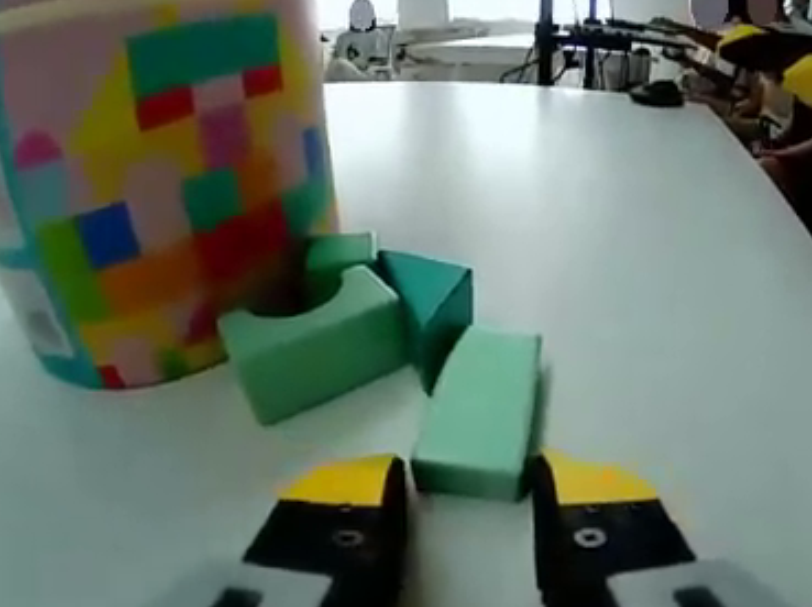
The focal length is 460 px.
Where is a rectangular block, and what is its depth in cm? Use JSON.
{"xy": [474, 438], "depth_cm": 11.9}
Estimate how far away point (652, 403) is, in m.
0.146
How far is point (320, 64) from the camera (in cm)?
18.9
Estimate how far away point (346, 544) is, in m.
0.074
